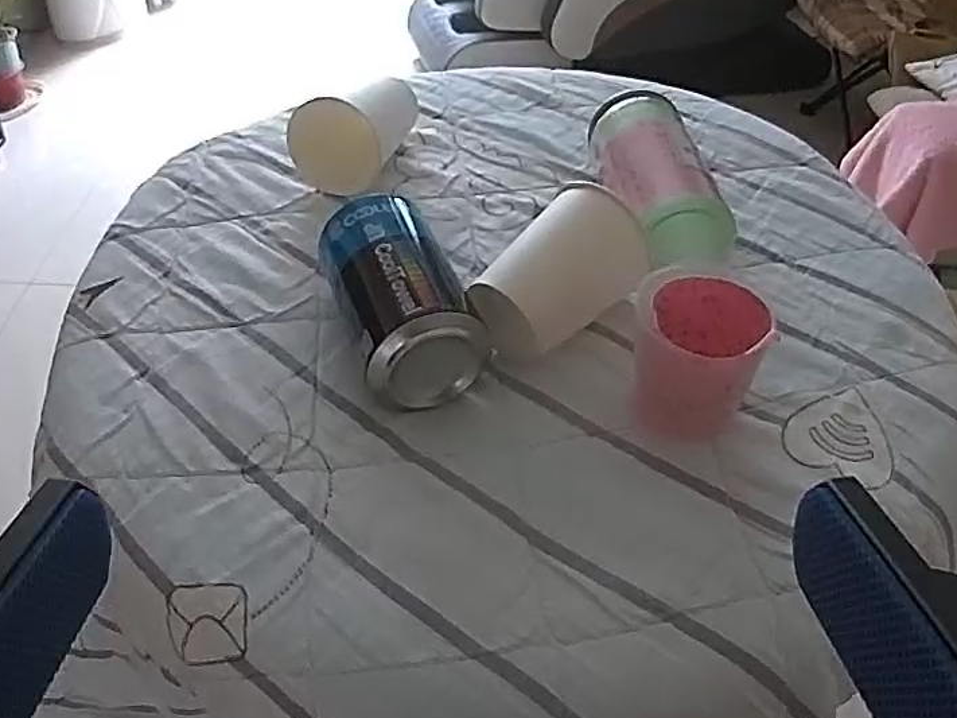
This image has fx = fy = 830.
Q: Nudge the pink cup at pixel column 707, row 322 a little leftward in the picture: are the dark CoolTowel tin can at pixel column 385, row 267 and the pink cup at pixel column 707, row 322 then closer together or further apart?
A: Closer together
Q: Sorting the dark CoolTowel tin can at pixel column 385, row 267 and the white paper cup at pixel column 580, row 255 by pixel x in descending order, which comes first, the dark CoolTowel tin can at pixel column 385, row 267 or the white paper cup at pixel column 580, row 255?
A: The white paper cup
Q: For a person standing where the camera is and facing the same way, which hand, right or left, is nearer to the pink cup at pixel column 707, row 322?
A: Right
